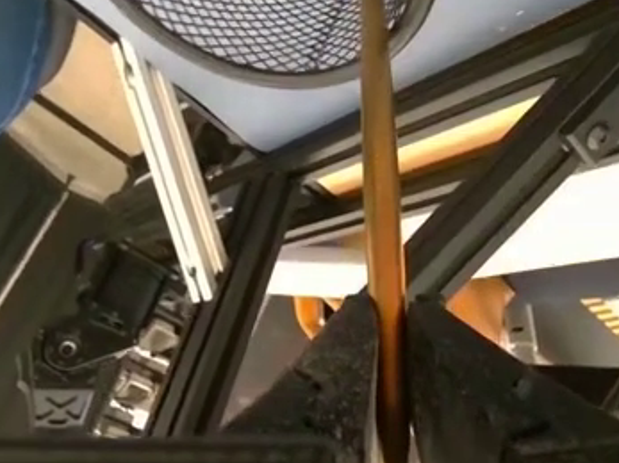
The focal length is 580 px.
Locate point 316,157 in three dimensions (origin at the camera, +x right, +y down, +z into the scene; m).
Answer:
(0.004, -0.042, 0.321)

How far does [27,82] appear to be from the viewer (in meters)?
0.573

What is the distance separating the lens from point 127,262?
1.709 ft

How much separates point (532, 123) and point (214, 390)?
19.8 cm

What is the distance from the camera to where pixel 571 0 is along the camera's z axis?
0.677 feet

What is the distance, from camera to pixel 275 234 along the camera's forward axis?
332mm

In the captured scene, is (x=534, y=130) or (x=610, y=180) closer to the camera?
(x=534, y=130)

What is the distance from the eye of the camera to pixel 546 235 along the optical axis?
322 millimetres

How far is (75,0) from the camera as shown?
29.2cm

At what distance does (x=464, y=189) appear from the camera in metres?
0.207

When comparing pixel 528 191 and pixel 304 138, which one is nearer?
pixel 528 191

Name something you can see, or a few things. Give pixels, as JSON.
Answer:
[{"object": "small spoon", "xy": [377, 107]}]

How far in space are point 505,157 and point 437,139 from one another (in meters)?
0.092

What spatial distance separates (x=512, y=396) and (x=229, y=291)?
0.261 metres

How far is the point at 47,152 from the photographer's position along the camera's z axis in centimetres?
221.2

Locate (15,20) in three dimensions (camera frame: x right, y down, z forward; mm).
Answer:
(-253, -182, 494)

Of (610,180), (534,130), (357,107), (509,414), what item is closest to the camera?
(509,414)

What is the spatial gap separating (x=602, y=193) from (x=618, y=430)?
0.244 metres
